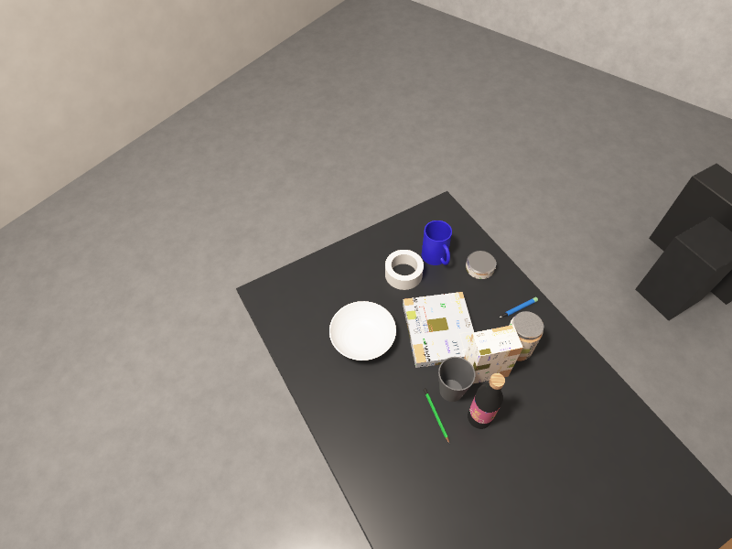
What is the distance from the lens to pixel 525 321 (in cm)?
127.0

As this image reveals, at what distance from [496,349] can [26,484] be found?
192.0 cm

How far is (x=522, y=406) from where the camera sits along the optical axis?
1281 mm

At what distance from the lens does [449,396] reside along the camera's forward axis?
49.36 inches

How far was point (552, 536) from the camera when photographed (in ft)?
3.658

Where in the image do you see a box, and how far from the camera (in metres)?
[493,352], 1.183 metres

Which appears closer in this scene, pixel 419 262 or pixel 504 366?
pixel 504 366

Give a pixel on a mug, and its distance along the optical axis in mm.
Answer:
(436,248), 1465 mm

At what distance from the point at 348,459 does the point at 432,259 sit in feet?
2.019

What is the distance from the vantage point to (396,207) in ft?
9.109

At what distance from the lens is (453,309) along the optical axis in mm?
1408

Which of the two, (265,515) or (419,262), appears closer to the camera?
(419,262)

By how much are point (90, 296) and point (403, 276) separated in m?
1.779

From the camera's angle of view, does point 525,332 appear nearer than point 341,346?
Yes

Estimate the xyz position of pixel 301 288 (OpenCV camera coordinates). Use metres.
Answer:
(-0.188, 0.041, 1.494)

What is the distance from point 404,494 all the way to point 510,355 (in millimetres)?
403

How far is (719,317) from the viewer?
7.734 ft

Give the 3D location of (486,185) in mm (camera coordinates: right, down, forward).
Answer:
(671, -498, 2858)

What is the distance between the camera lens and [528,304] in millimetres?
1437
